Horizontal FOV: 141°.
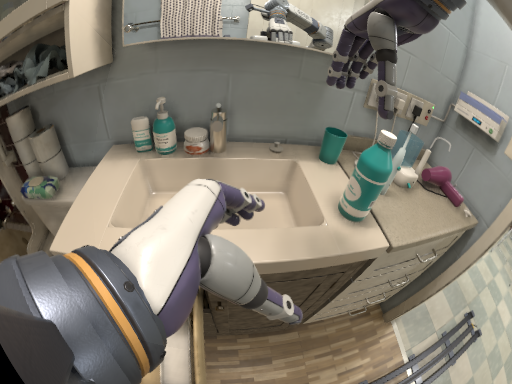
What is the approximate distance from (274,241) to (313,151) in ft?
1.313

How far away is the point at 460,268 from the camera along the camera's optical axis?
21.84 inches

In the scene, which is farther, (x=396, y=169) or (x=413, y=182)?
(x=413, y=182)

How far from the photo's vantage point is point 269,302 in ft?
0.390

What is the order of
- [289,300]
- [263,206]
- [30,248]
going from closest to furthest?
[289,300] < [263,206] < [30,248]

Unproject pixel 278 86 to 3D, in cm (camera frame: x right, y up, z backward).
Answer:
(6.6, 31.0, -55.4)

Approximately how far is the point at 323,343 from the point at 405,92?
1278mm

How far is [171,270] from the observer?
71 mm

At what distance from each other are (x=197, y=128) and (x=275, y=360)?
1.128 m

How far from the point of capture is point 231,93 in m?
0.553

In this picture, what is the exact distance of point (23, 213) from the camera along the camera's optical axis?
22.77 inches

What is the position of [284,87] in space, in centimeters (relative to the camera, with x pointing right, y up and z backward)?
(8.4, 30.9, -55.8)

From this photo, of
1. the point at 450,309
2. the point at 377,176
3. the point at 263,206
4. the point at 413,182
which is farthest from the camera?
the point at 450,309

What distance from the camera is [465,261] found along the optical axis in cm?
53.5

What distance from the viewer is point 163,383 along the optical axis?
1.152ft

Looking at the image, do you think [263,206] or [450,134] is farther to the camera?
[450,134]

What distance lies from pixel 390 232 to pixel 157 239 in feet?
1.688

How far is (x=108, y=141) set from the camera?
57.9cm

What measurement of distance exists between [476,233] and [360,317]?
847 mm

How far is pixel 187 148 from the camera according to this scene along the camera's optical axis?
559 millimetres

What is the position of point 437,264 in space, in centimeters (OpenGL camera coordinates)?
(89.5, -35.8, -70.4)

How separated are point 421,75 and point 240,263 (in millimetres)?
908

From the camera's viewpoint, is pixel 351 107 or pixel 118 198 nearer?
pixel 118 198
